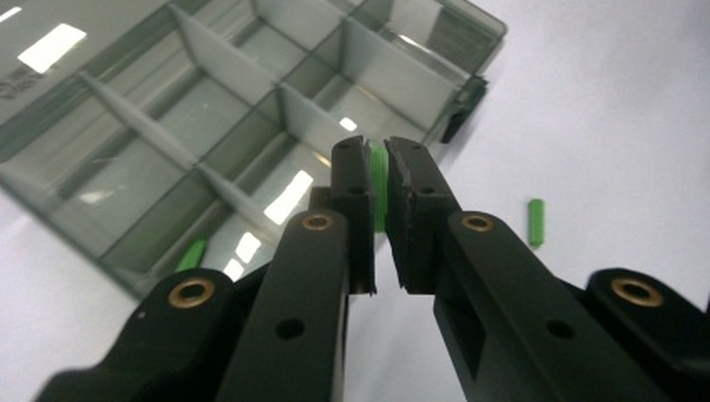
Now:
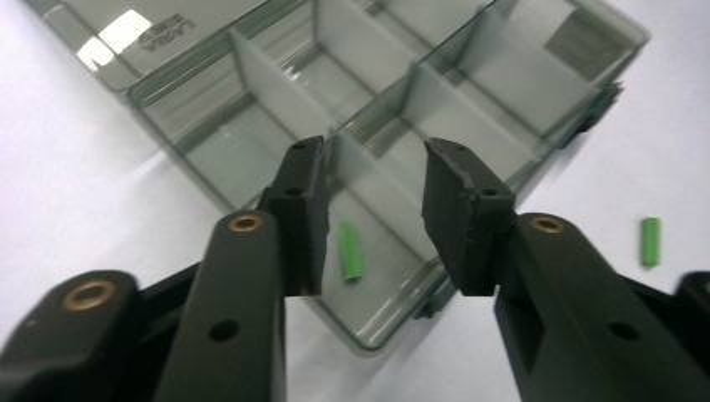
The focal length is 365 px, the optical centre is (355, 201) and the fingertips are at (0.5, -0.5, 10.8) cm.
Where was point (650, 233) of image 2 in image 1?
[535, 214]
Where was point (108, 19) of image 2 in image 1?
out of view
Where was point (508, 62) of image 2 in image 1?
[382, 67]
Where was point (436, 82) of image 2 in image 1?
[299, 100]
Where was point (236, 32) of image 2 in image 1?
[89, 76]
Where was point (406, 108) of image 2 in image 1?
[287, 123]
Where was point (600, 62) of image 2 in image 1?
[475, 54]
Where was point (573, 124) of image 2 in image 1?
[446, 121]
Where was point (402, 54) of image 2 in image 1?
[265, 76]
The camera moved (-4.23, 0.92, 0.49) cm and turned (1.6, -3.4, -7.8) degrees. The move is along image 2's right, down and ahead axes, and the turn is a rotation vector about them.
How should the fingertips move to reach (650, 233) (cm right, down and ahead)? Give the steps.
Match in image 1: (535, 214)
Lens distortion: small
Without the rotation = (535, 214) rotated by (-1.6, 3.4, 7.8) degrees = (559, 251)
Parallax in x = 559 − 650 = -91 px
Pixels from centre = 559 − 355 = 204 px
Depth = (focal length × move right − pixels from centre × move ahead) / parallax = (365 × (-4.23) − 204 × 0.49) / (-91) = (-1543.95 − 99.96) / (-91) = -1643.91 / (-91) = 18.1 cm
Right of the camera ≈ 14.9 cm
Down from the camera ≈ 1.6 cm
Offset = (right, down, depth) − fingertips = (14.9, 1.6, 18.1) − (0.5, -0.5, 10.8) = (14.4, 2.1, 7.3) cm
Would the fingertips close on that exact spot? no
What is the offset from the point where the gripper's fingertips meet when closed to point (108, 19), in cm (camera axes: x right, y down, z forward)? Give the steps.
Match in image 1: out of view, so can't triangulate
Estimated depth ≈ 18.7 cm
Right of the camera ≈ -12.8 cm
Down from the camera ≈ -9.4 cm
Offset = (right, down, depth) − fingertips = (-12.8, -9.4, 18.7) − (0.5, -0.5, 10.8) = (-13.3, -8.9, 7.9) cm
Would the fingertips close on that exact spot? no
